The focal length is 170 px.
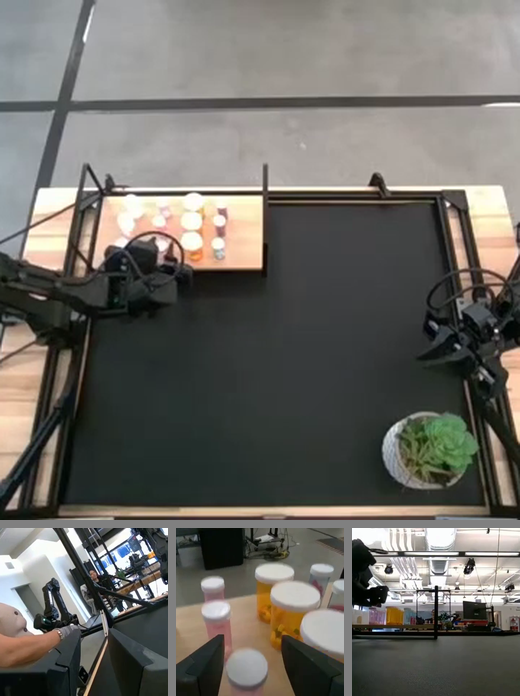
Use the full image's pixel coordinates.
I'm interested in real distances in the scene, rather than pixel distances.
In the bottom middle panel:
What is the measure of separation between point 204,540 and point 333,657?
248.2cm

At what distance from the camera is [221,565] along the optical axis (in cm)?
253.2

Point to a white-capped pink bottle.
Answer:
(247, 668)

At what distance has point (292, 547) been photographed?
10.792 ft

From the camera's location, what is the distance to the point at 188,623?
22.3cm

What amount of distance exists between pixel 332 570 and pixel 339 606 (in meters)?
0.053

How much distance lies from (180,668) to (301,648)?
0.186 feet

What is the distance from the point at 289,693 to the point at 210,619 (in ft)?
0.327

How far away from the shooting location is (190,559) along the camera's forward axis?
2.821 meters

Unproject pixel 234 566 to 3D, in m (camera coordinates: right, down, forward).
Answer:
(-0.411, -0.725, 2.626)

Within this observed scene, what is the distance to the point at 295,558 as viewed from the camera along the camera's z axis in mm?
2875

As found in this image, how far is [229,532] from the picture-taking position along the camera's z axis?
2304 millimetres

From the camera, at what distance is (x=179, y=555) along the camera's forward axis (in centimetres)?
296.2

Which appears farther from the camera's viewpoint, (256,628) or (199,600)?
(199,600)

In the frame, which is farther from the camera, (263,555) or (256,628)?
(263,555)

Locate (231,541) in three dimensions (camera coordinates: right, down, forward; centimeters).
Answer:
(-41.1, -101.4, 238.8)

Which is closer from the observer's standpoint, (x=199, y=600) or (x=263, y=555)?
(x=199, y=600)

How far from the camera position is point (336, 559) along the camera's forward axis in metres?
2.826
